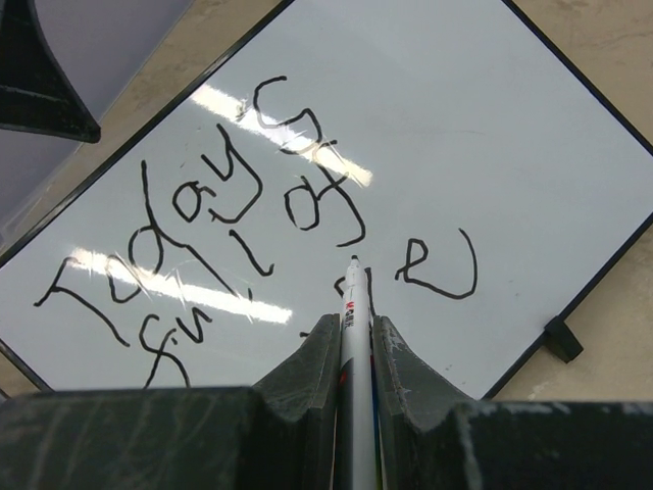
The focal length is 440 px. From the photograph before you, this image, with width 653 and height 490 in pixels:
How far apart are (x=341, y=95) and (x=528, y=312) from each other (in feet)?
0.645

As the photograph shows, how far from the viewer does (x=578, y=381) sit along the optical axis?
303 millimetres

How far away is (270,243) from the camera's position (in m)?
0.302

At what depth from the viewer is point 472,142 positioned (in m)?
0.291

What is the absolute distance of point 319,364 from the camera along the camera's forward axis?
98 millimetres

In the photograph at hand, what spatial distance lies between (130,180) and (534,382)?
1.045 ft

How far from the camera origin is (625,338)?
303mm

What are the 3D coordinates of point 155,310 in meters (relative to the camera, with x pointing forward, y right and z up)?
(0.301, -0.112, -0.043)

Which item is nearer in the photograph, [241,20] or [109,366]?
[109,366]

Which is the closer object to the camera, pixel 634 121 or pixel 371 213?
pixel 371 213

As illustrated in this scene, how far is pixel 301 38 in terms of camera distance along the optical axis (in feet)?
1.014

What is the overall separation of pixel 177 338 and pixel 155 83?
50.5 cm

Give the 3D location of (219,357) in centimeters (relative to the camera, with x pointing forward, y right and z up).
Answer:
(29.8, -7.0, -7.4)

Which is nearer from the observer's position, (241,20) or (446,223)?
(446,223)

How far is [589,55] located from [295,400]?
485 mm

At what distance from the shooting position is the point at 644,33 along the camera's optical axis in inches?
16.03

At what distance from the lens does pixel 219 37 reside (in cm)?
66.8

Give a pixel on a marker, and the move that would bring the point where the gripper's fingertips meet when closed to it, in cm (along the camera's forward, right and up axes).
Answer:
(352, 296), offset (0.6, -0.2, 1.0)
